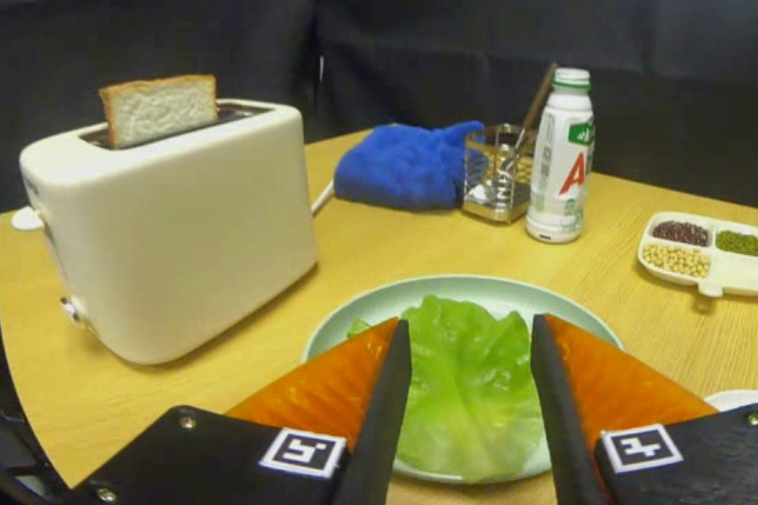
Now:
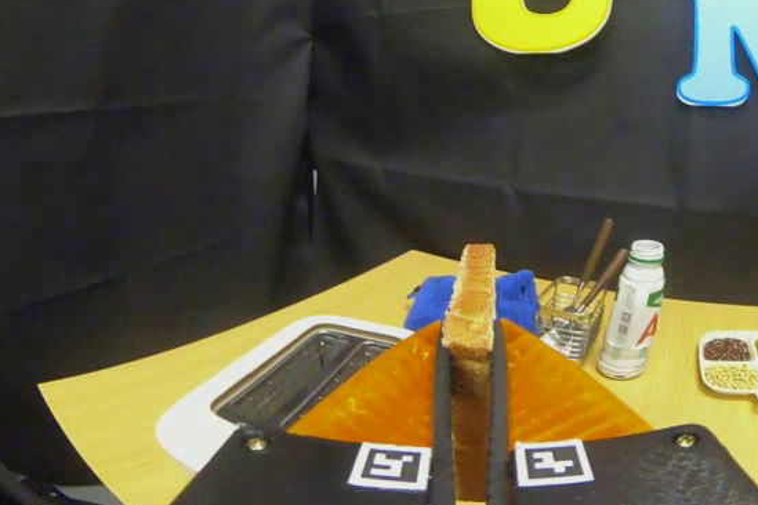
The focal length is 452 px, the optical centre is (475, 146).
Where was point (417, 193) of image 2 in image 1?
[403, 72]
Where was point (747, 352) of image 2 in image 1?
[705, 239]
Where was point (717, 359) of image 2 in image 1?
[664, 238]
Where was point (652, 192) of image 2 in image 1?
[618, 56]
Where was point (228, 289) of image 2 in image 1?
hidden
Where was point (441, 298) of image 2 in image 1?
[383, 143]
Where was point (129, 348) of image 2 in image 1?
hidden
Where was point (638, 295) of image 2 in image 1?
[558, 126]
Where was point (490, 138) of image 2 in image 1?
[469, 13]
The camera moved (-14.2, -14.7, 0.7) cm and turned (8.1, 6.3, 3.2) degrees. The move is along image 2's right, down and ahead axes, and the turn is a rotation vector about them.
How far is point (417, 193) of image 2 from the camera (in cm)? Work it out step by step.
Same point in image 1: (403, 72)
Lens distortion: too large to triangulate
Depth ≈ 92.0 cm
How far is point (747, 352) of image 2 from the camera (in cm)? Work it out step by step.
Same point in image 1: (705, 239)
Lens distortion: too large to triangulate
Depth ≈ 45.5 cm
